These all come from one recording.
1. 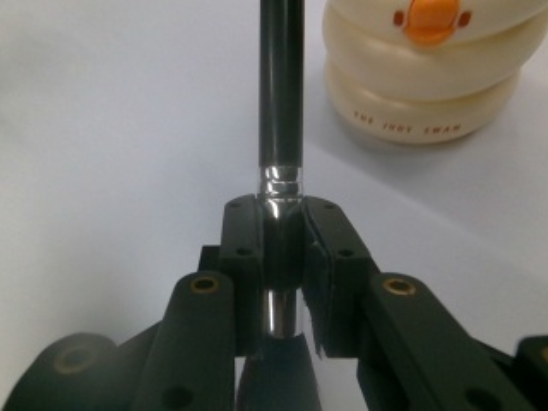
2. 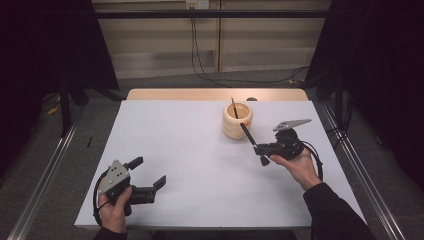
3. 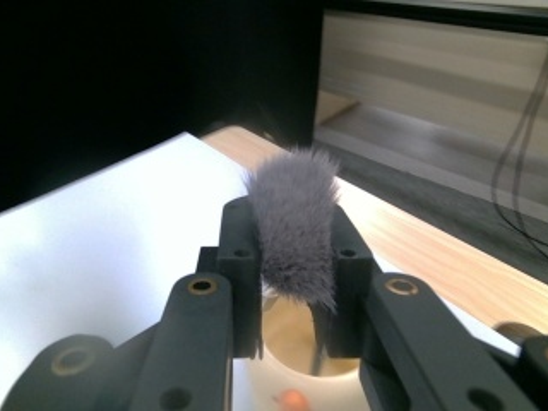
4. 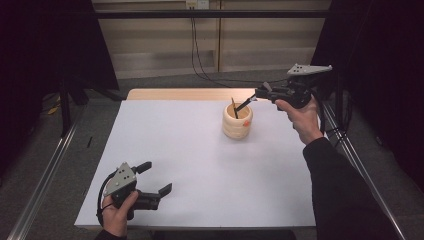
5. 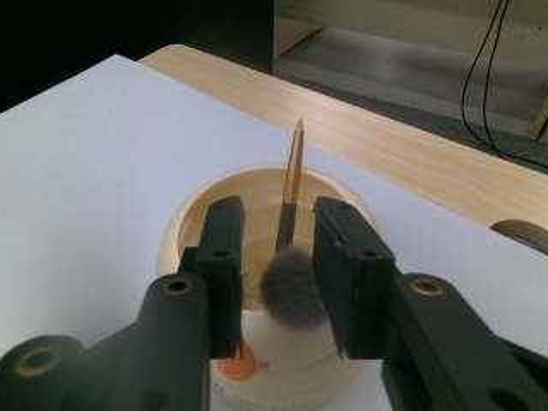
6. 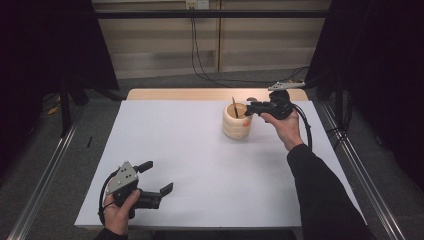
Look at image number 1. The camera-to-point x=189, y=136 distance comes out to 24.5 centimeters.
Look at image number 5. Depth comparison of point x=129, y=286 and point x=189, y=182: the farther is point x=189, y=182.
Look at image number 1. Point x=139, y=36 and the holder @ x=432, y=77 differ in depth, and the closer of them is the holder @ x=432, y=77.
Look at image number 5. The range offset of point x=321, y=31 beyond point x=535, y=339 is 179.3 centimeters.
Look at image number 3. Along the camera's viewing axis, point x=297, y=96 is 140.1 centimeters out.
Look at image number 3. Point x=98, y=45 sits 101.9 centimeters from the camera.
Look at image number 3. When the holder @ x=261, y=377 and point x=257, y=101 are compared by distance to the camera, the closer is the holder @ x=261, y=377.
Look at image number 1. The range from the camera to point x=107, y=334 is 18.5 centimeters.
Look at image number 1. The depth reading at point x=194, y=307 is 6.2 centimeters.
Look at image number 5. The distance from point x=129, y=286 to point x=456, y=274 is 22.4 centimeters.
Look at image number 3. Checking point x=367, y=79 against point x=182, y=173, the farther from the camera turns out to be point x=367, y=79.
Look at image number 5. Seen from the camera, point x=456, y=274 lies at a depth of 25.1 centimeters.
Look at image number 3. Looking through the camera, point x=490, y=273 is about 40.7 centimeters away.
